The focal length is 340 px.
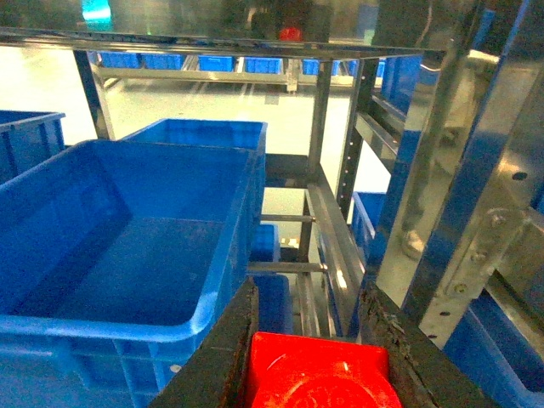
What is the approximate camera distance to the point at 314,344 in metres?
0.077

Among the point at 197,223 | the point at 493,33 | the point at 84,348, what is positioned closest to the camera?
the point at 493,33

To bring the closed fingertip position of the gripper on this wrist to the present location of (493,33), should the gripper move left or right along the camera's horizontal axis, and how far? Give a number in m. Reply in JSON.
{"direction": "right", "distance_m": 0.130}

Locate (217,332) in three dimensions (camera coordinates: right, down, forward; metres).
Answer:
(-0.013, 0.026, 0.073)

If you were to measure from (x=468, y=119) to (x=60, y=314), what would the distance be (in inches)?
21.47

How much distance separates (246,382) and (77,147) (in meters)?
0.656

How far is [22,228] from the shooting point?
0.484m

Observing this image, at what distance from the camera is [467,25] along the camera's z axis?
0.692 feet

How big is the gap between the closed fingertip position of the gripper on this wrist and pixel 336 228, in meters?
0.696

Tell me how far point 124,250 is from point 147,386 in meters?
0.380

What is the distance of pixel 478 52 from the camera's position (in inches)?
8.78

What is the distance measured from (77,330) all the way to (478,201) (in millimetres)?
361

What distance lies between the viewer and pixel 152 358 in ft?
0.860

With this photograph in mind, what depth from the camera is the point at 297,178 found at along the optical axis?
1086mm

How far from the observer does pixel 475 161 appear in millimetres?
296

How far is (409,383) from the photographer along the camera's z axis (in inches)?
2.72

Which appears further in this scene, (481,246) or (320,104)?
(320,104)

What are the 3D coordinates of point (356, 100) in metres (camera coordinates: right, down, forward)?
(0.218, -0.307, 0.921)

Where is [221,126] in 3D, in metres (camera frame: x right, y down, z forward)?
(-0.168, -0.269, 1.049)

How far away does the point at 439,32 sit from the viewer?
210 mm

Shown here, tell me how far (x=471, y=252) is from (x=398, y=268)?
3.47 inches

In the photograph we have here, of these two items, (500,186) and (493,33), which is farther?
(500,186)

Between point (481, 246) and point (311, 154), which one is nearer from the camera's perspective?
point (481, 246)

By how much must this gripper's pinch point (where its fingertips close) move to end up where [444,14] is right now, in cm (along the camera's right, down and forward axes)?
(9.3, -14.3, 10.3)

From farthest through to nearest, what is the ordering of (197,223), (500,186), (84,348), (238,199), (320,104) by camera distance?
(320,104) → (197,223) → (238,199) → (500,186) → (84,348)

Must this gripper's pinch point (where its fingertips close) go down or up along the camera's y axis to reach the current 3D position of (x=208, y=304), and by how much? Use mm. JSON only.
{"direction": "down", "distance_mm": 52}

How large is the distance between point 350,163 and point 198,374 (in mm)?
1018
